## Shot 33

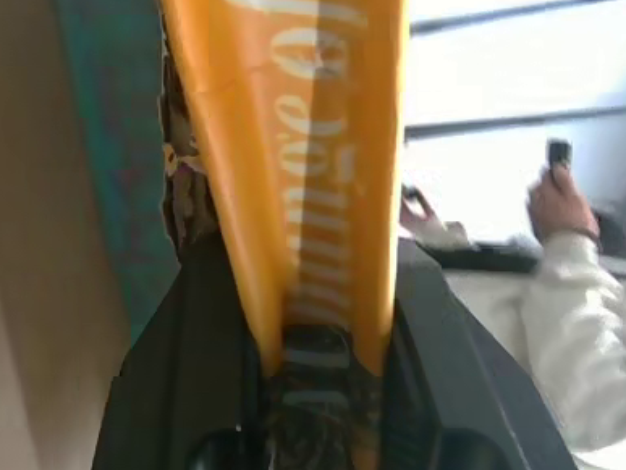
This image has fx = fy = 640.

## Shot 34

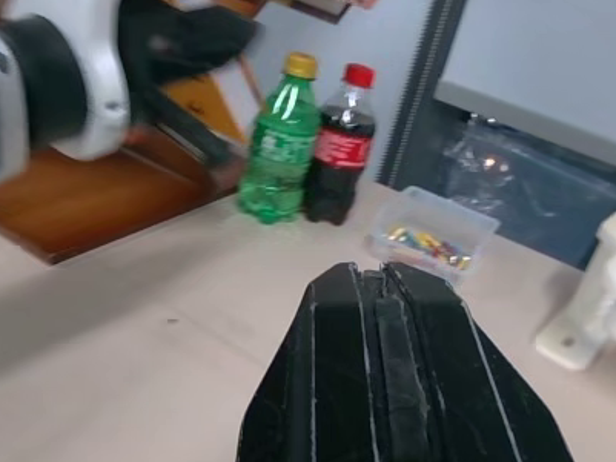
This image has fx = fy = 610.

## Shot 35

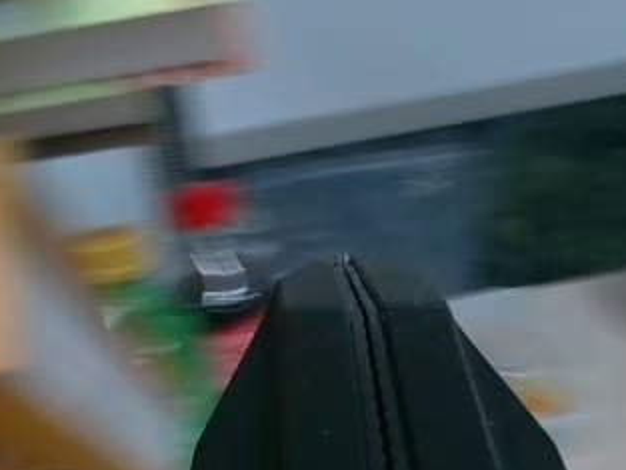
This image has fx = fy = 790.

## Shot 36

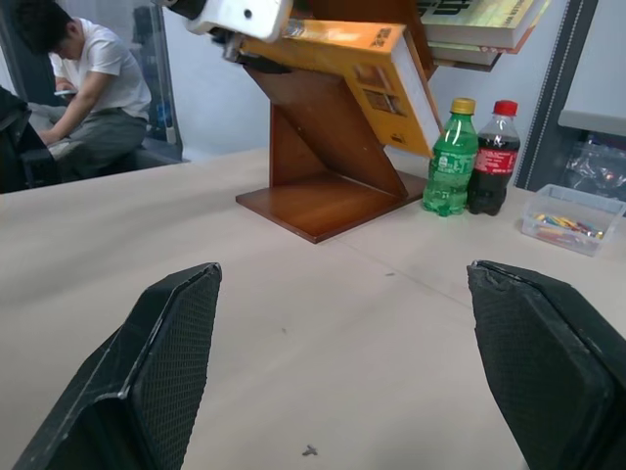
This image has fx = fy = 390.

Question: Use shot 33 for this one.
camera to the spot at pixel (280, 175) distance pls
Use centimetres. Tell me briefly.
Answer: I'd say 6.1 centimeters.

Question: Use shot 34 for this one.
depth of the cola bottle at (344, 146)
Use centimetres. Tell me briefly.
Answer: The depth is 58.0 centimeters.

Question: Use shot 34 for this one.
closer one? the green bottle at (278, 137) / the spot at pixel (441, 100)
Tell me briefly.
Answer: Pretty sure it's the green bottle at (278, 137).

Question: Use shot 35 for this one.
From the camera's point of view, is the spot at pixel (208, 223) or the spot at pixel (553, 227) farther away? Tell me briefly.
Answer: The farther one is the spot at pixel (553, 227).

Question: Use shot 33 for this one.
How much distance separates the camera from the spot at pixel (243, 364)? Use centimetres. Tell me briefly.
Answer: About 6.4 centimeters from the camera.

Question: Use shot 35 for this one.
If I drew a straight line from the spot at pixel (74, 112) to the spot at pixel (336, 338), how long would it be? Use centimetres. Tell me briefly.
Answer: 21.3 centimeters

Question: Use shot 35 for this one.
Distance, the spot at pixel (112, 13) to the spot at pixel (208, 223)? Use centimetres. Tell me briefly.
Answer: The distance is about 15.6 centimeters.

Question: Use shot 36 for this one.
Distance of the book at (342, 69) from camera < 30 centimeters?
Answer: Nope.

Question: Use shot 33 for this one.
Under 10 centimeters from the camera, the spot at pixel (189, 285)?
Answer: Yep.

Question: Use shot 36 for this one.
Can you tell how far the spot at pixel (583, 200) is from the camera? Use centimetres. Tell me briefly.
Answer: Somewhere near 53.3 centimeters.

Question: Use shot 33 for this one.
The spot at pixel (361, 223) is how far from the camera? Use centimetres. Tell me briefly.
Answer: Approximately 6.3 centimeters.

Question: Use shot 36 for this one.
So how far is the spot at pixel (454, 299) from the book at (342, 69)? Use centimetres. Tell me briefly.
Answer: I get 25.3 centimeters.

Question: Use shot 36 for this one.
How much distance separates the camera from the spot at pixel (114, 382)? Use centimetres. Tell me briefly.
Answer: 6.0 centimeters.

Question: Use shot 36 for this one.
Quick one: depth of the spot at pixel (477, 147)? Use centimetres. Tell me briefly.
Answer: Close to 53.0 centimeters.

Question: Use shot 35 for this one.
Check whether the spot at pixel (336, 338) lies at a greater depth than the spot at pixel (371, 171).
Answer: Nope.

